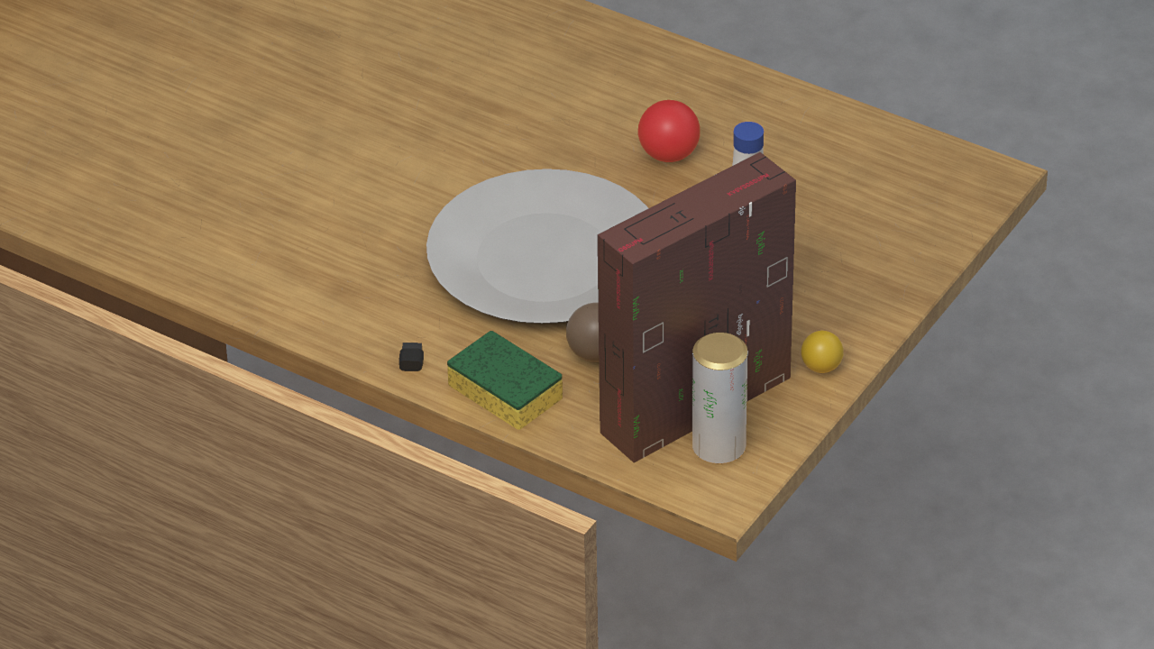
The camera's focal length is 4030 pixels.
Q1. Out of the spot at pixel (929, 517) and the sponge located at (505, 379), which is closer in?
A1. the sponge located at (505, 379)

Q2. Which one is farther, camera-wise: the box located at (692, 295) or the spot at pixel (592, 512)?
A2. the spot at pixel (592, 512)

Q3. If I'm looking through this camera, how far away is the ball located at (669, 131)?
A3. 4.27 meters

Q4. From where this photo was taken, how far away is the spot at pixel (658, 154)?
A4. 4.29 meters

Q5. dist the box located at (692, 295) to the ball located at (669, 131)?
A5. 0.43 meters

